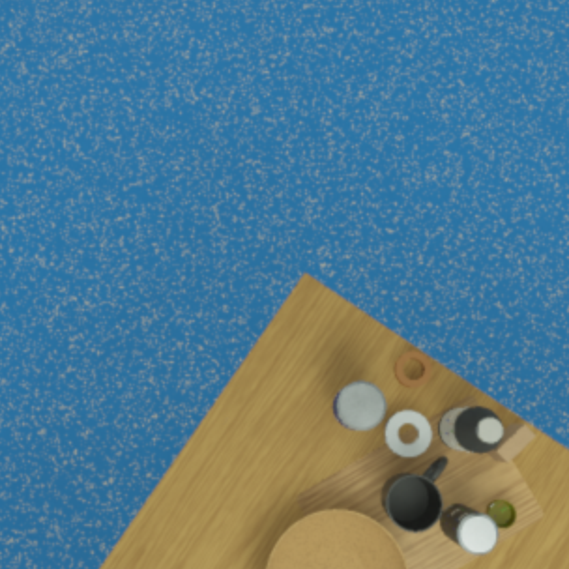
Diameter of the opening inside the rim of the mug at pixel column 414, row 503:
7.2 centimetres
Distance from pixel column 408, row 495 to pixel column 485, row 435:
21.8 centimetres
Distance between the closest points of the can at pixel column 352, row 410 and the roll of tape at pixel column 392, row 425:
1.9 centimetres
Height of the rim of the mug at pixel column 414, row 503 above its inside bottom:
8.9 centimetres
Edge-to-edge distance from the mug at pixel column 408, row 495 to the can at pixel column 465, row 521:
1.9 centimetres
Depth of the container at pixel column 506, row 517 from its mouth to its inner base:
2.2 centimetres
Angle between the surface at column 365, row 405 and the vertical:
90°
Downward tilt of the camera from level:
80°
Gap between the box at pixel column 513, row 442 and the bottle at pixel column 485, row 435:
1.6 centimetres
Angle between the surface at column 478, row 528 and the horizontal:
1°
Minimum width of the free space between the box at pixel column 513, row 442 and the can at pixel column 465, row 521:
7.8 centimetres
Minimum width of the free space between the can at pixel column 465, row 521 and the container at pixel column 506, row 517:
1.4 centimetres
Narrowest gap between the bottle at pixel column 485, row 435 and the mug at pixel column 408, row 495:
1.7 centimetres
